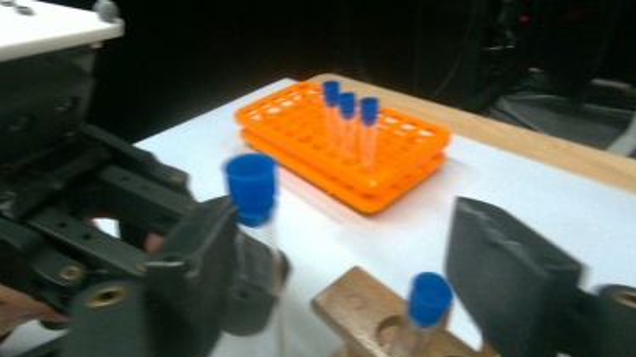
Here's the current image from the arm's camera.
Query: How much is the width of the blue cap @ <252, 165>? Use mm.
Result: 13 millimeters.
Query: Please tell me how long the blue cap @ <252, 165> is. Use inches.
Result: 0.9 inches.
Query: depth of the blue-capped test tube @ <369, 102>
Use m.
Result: 0.299 meters.
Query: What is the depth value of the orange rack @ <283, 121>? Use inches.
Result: 17.4 inches.
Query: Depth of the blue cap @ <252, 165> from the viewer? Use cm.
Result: 11.2 centimeters.
